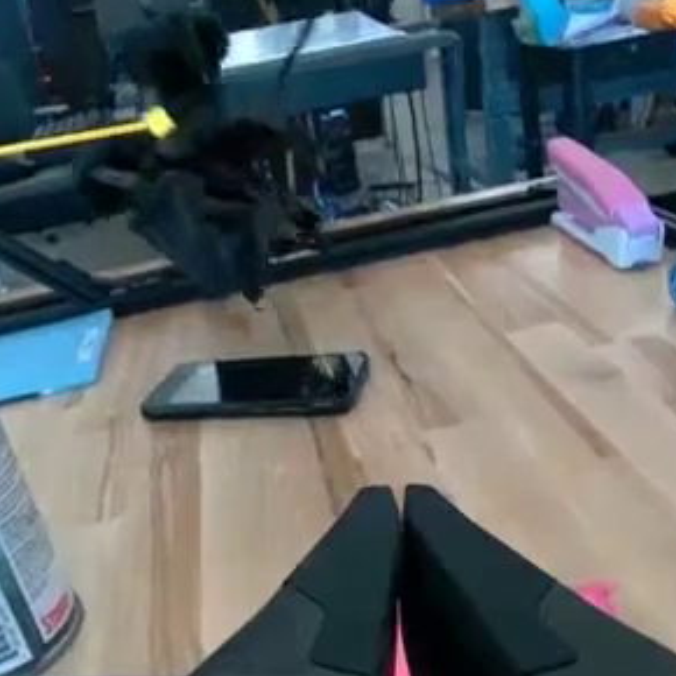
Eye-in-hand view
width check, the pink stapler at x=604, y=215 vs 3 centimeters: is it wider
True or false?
True.
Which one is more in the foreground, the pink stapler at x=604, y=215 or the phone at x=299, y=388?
The phone.
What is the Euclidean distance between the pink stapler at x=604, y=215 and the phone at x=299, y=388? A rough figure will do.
Approximately 32 centimeters.
